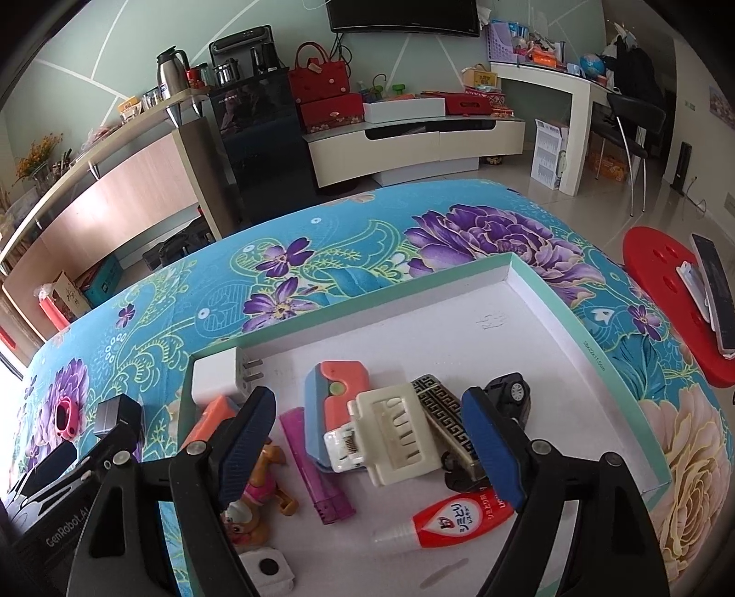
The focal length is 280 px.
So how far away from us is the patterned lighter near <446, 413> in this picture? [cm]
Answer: About 13.6cm from the camera.
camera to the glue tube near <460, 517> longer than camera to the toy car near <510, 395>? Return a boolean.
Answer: False
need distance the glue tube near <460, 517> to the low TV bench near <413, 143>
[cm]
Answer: The distance is about 140.6cm.
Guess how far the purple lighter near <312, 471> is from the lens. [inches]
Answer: It's roughly 5.6in from the lens.
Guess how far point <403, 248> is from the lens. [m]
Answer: Close to 0.280m.
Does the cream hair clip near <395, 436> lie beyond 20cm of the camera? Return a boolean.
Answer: False
